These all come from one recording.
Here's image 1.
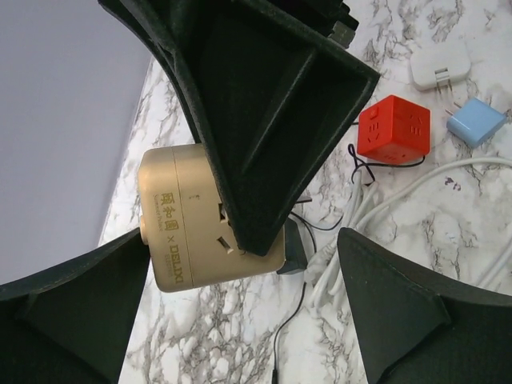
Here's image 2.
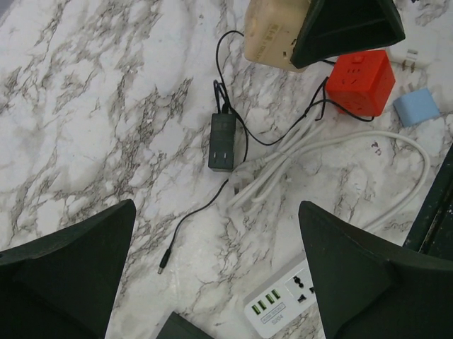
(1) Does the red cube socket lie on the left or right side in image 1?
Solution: Right.
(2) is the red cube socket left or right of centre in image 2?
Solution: Right.
